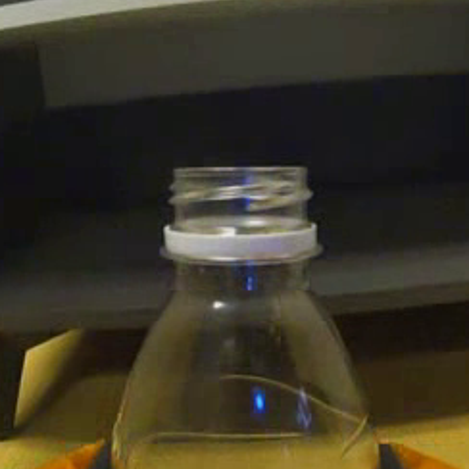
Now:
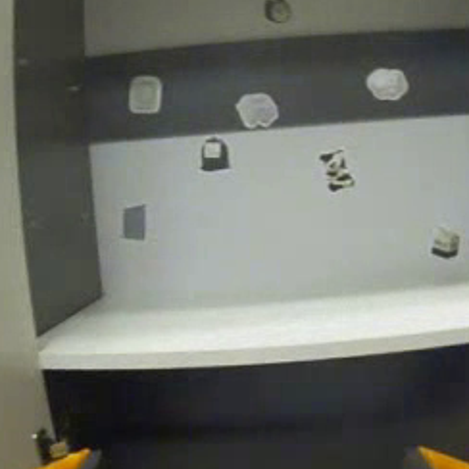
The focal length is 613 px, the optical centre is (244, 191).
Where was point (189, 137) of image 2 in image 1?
out of view
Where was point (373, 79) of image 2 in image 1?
out of view
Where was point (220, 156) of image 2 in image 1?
out of view
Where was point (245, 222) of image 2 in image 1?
out of view
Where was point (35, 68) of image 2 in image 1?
out of view
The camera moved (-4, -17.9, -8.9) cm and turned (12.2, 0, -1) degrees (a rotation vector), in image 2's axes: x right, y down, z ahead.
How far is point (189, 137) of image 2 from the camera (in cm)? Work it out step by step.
Same point in image 1: out of view, so can't triangulate
Estimated depth ~ 70.5 cm
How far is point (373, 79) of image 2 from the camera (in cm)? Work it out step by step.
Same point in image 1: out of view, so can't triangulate
Estimated depth ~ 70.3 cm
